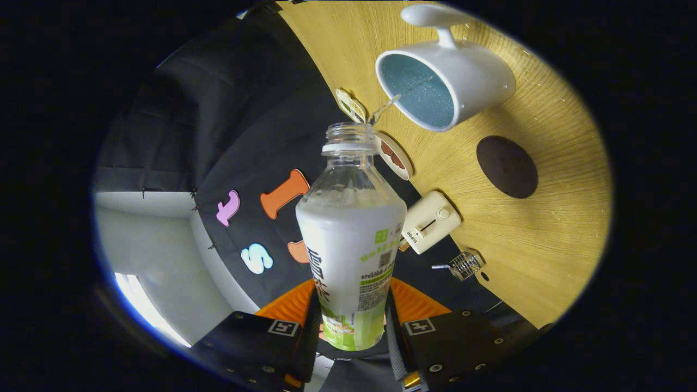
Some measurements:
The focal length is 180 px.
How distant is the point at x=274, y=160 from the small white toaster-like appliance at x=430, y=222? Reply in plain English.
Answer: Estimated: 34.1 inches.
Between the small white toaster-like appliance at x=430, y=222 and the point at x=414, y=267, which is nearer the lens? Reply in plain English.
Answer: Pretty sure it's the small white toaster-like appliance at x=430, y=222.
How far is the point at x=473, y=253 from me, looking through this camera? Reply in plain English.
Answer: That's 16.6 inches.
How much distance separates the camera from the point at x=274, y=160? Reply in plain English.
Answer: The point at x=274, y=160 sits about 35.6 inches away.
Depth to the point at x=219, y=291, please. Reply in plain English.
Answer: 46.8 inches, roughly.
